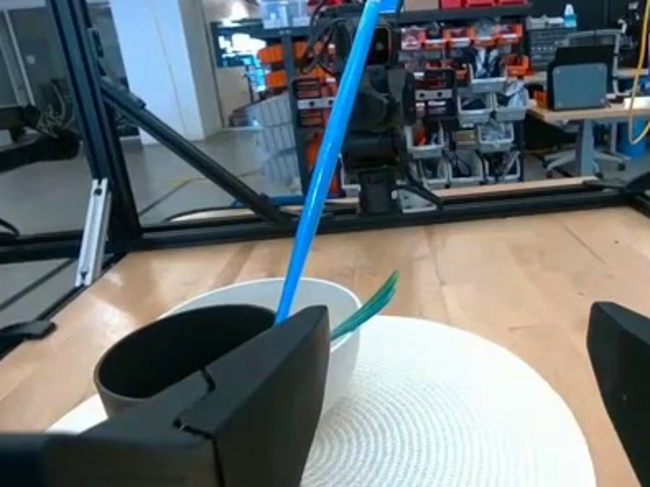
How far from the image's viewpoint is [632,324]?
8.5 cm

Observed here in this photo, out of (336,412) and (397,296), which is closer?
(336,412)

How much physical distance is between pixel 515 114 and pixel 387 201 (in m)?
1.530

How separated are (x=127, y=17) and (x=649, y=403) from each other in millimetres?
5611

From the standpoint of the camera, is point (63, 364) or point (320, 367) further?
point (63, 364)

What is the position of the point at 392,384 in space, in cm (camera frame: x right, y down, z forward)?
(5.1, 10.4, 39.2)

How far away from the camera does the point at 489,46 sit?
2.022 m

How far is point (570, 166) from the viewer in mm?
3486

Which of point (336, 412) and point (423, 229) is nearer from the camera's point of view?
point (336, 412)

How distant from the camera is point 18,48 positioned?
190.89 inches

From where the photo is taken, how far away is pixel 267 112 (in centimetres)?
279.7

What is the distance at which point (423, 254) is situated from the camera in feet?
2.069

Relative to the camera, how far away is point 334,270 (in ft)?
2.046

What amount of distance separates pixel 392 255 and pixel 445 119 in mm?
1638

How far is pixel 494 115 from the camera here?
205.0cm

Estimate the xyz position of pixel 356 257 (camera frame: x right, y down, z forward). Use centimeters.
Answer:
(4.0, 1.7, 64.8)

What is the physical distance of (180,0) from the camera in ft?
16.120

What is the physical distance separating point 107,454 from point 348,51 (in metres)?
0.635

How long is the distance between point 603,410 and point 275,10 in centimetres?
259.8

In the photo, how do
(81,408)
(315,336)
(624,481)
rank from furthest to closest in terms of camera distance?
(81,408)
(624,481)
(315,336)

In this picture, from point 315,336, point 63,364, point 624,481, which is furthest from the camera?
point 63,364

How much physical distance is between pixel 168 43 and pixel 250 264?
16.063 ft

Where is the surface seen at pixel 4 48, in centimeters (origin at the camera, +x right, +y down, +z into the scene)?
(-266.0, -164.5, 484.8)
